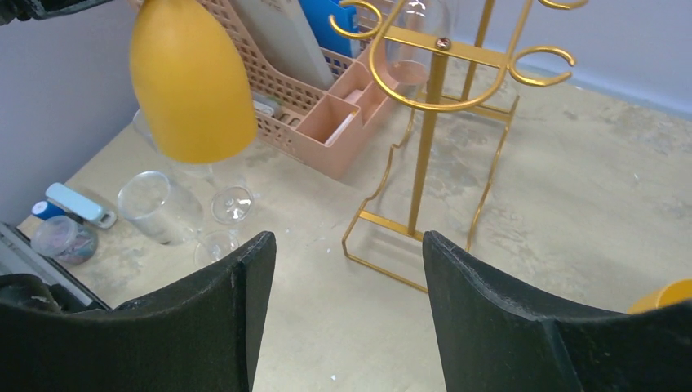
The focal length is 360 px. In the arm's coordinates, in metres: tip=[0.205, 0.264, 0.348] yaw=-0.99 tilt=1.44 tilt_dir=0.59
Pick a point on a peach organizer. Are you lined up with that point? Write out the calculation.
Peach organizer: at (316, 109)
Spot straight below the gripper: (381, 354)
Error right in the picture ~ -0.078 m
Error up in the picture ~ 0.325 m
Picture right, in the arm's axes = (cos(yaw), sin(yaw)) = (cos(-0.99), sin(-0.99)) = (0.549, -0.836)
Picture up, in the arm's axes = (-sin(yaw), cos(yaw)) = (0.836, 0.549)
Move = error right * picture right + error up * picture up = -0.078 * (0.549, -0.836) + 0.325 * (0.836, 0.549) = (0.229, 0.244) m
Goal = tip + move = (0.205, 0.264) + (0.229, 0.244) = (0.434, 0.508) m
Length of the move = sqrt(0.229**2 + 0.244**2) = 0.335 m
Lined up (within 0.02 m)? 0.335 >= 0.02, so no
